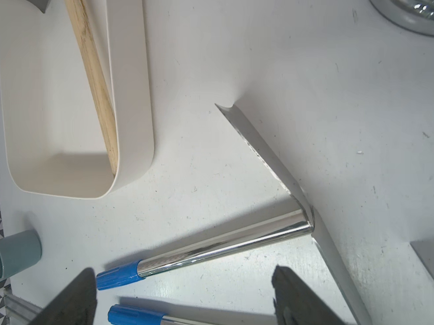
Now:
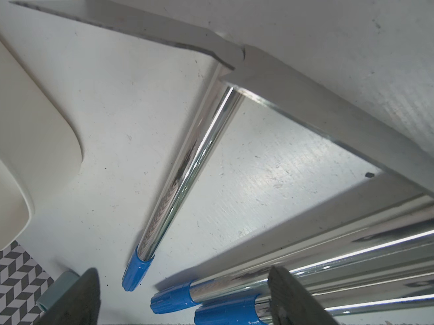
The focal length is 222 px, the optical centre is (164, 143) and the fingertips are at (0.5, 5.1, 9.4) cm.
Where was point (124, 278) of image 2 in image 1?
[101, 276]
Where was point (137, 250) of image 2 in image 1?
[138, 264]
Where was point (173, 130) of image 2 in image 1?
[231, 210]
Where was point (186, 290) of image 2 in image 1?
[157, 319]
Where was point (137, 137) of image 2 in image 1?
[201, 193]
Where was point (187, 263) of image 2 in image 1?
[166, 297]
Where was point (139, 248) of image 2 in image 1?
[140, 263]
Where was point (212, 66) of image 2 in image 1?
[287, 201]
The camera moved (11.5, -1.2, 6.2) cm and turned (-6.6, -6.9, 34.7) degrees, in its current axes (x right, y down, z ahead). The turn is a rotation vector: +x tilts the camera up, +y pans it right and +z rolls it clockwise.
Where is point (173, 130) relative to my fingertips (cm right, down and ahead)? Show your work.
Same point in image 1: (231, 210)
Lens distortion: small
With the camera's turn undone = (231, 210) rotated by (6.6, 6.9, -34.7) degrees = (279, 128)
Parallax in x = 279 − 173 = 106 px
Pixels from centre = 279 − 164 = 115 px
Depth = (focal length × move right − pixels from centre × move ahead) / parallax = (222 × 11.5 − 115 × 6.2) / 106 = (2553 − 713) / 106 = 1840 / 106 = 17.4 cm
Right of the camera = (x − centre x) × depth / focal length = (173 − 164) × 17.4 / 222 = 0.7 cm
Down from the camera = (y − centre y) × depth / focal length = (130 − 143) × 17.4 / 222 = -1.0 cm
From the fingertips = (right, down, depth) − fingertips = (0.7, -1.0, 17.4) − (0.5, 5.1, 9.4) = (0.2, -6.1, 8.0) cm
Between the fingers? no
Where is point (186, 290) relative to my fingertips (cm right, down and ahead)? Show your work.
Same point in image 1: (157, 319)
Lens distortion: small, but non-square pixels can throw off triangulation
Depth by eye ≈ 25.7 cm
Right of the camera ≈ 2.6 cm
Down from the camera ≈ 16.0 cm
From the fingertips = (right, down, depth) − fingertips = (2.6, 16.0, 25.7) − (0.5, 5.1, 9.4) = (2.1, 10.9, 16.3) cm
Between the fingers? no
